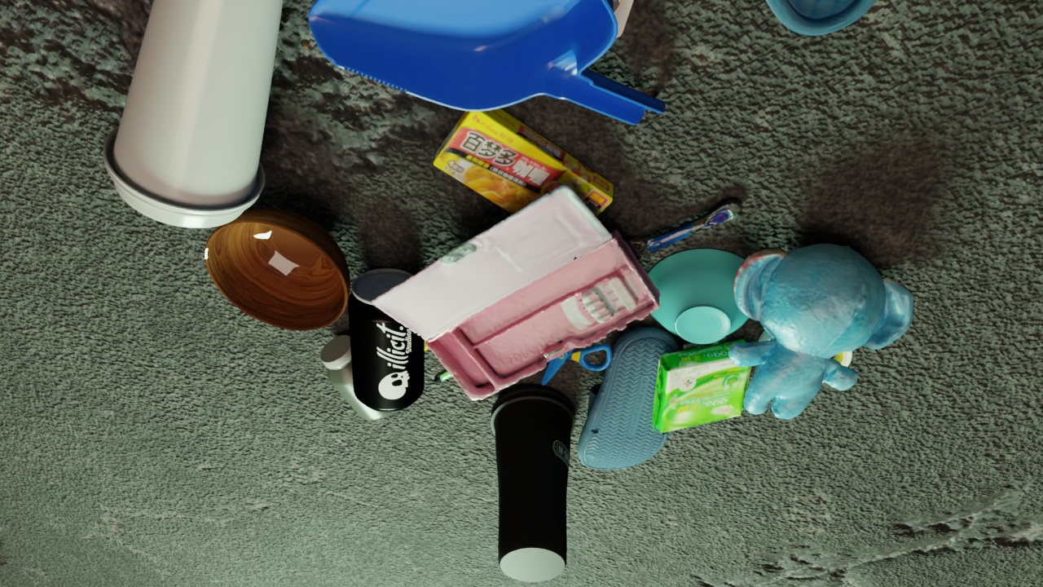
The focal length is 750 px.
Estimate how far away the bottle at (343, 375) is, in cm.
90.5
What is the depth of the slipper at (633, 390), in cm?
86.5
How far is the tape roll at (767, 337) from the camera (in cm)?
79.3
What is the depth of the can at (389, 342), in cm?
81.7
